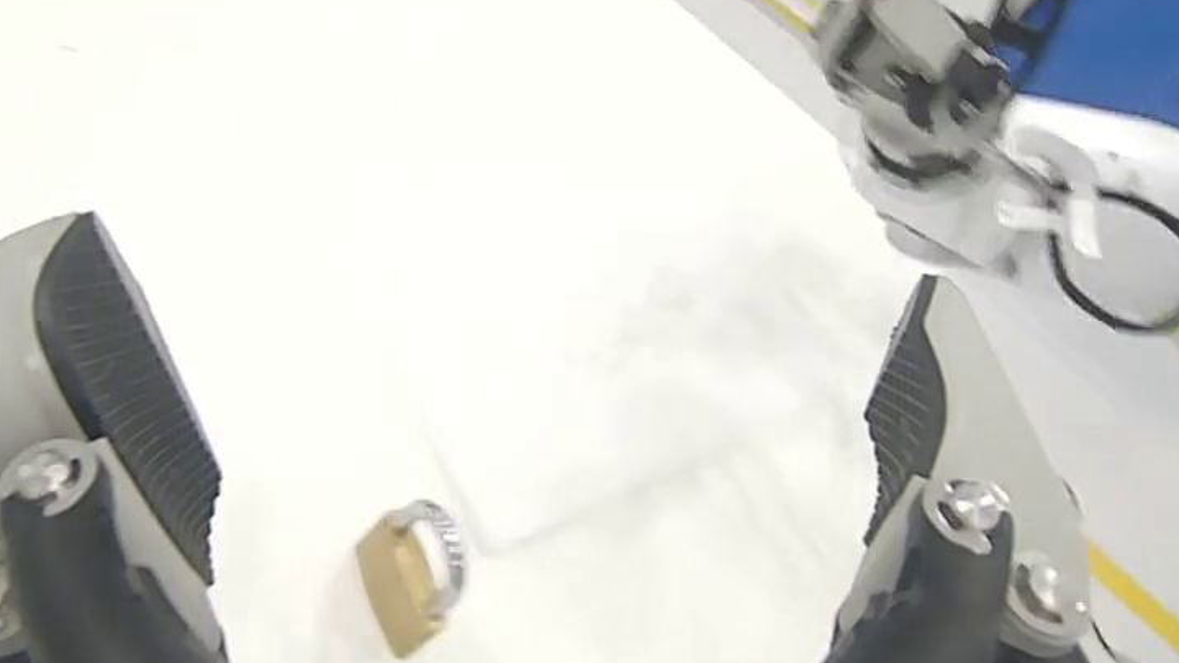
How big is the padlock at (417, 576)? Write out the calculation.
Physical size ≈ 4.5 cm
Endpoints: (395, 510), (437, 634)
Apparent size = sqrt((437 - 395)^2 + (634 - 510)^2) = 131 px
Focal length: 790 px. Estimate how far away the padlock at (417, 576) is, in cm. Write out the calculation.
Depth = focal length * physical size / apparent size = 790 * 4.5 / 131 = 27.1 cm
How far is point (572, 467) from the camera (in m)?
0.372
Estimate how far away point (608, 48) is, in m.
0.661
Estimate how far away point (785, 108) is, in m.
0.761
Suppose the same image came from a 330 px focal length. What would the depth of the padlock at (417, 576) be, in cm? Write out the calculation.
Depth = focal length * physical size / apparent size = 330 * 4.5 / 131 = 11.3 cm
